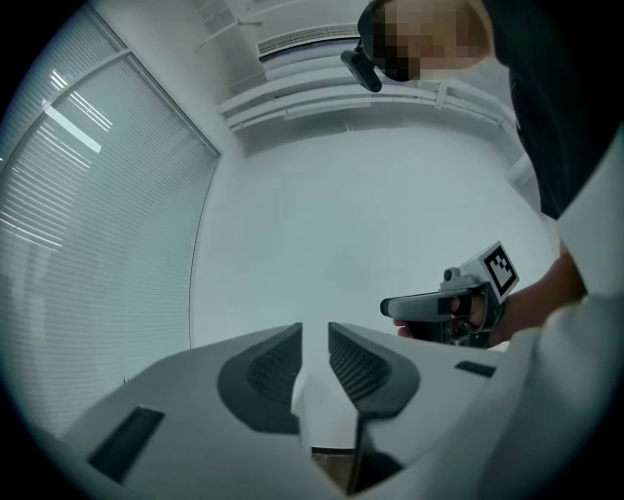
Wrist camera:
nearer the camera, the spot at pixel (396, 289) or the spot at pixel (295, 197): spot at pixel (396, 289)
measured distance the spot at pixel (295, 197) to the spot at pixel (396, 289) (cm): 92.4
the spot at pixel (257, 300) depth value (cm): 92.8
distant one of the spot at pixel (253, 126), the spot at pixel (325, 212): spot at pixel (253, 126)
3D distance between the spot at pixel (266, 157) and the spot at pixel (386, 205) (cm): 122.0
nearer of the spot at pixel (266, 157) and the spot at pixel (386, 205): spot at pixel (386, 205)
the spot at pixel (253, 126) to the spot at pixel (257, 300) straight line (cm): 200.3
